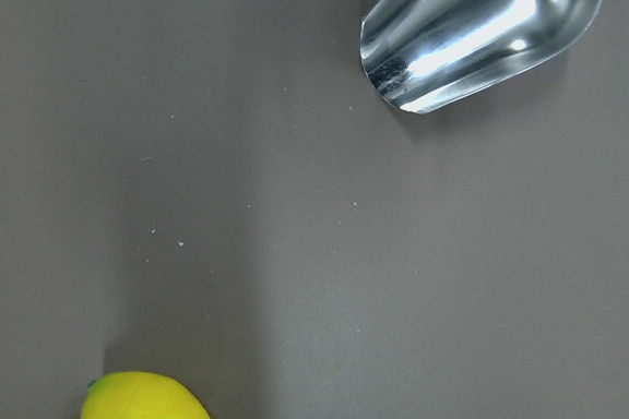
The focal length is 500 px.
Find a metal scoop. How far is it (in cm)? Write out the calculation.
Position in the image: (472, 18)
Edges: (362, 30), (584, 30)
Size in pixels = 584 - 362 = 222 px
Physical size ≈ 13.0 cm
Depth = focal length * physical size / size in pixels = 500 * 13.0 / 222 = 29.3 cm
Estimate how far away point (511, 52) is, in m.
0.303
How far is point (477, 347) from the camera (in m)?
0.348
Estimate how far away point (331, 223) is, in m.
0.336
